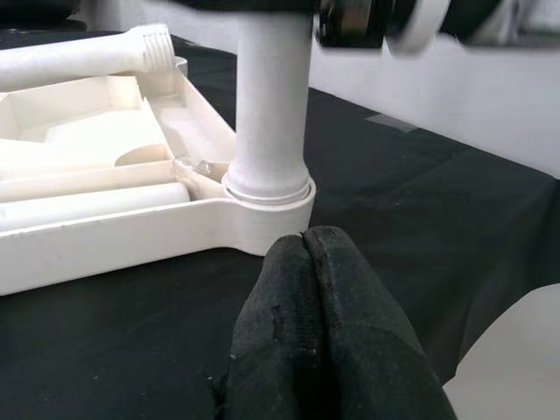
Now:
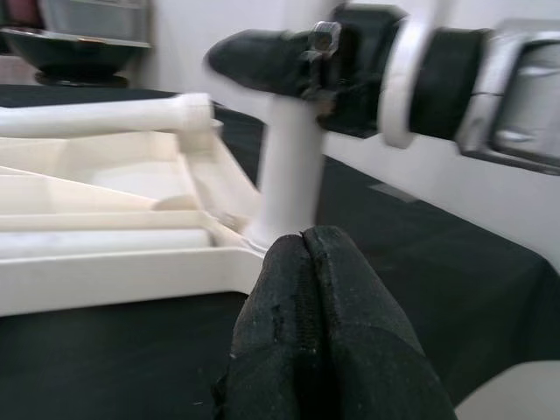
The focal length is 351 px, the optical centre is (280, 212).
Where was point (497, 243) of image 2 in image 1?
[505, 167]
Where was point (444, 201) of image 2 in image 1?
[446, 126]
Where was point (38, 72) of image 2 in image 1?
out of view
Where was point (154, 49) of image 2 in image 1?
out of view
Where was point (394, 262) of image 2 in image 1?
[397, 198]
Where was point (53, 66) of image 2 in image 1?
out of view
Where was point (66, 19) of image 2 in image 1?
out of view
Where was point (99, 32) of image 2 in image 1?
out of view
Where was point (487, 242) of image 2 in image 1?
[495, 167]
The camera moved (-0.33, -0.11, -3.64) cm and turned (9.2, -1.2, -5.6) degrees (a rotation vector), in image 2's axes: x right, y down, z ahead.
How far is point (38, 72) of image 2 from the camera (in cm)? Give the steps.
Match in image 1: out of view, so can't triangulate
Estimated depth ≈ 96.5 cm
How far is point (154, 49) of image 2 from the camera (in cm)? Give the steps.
Match in image 1: out of view, so can't triangulate
Estimated depth ≈ 101.8 cm
